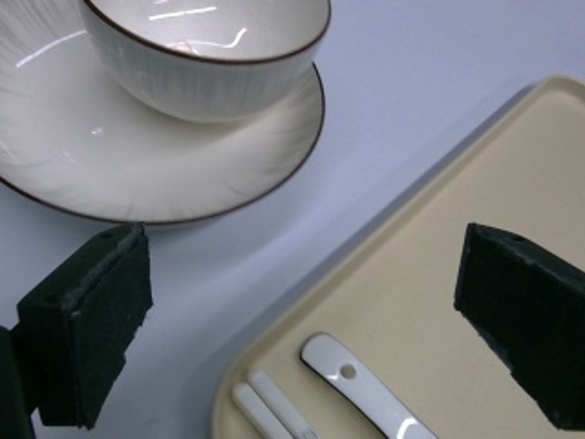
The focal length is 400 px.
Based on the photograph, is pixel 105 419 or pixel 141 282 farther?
pixel 105 419

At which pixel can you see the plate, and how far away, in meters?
(64, 156), 0.187 meters

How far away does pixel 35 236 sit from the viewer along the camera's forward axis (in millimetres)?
172

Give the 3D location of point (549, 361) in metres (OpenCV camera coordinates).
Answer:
(0.046, 0.026, 0.074)

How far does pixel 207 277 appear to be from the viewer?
7.34 inches

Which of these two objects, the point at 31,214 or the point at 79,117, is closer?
the point at 31,214

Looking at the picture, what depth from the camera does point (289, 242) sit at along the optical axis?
20.7 centimetres

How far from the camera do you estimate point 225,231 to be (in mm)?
202

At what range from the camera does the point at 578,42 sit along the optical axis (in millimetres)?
402

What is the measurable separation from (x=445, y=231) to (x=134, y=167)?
173mm

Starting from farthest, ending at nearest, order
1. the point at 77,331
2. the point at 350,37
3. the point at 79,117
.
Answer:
the point at 350,37
the point at 79,117
the point at 77,331

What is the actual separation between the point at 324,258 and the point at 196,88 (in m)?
0.104

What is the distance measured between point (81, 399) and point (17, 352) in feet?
0.042

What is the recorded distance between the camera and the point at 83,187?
181mm

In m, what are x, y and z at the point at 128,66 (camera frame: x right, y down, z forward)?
(-0.064, -0.060, 0.152)

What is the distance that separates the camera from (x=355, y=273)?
7.99 inches

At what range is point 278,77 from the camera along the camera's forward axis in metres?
0.160

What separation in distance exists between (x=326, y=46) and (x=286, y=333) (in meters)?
0.224
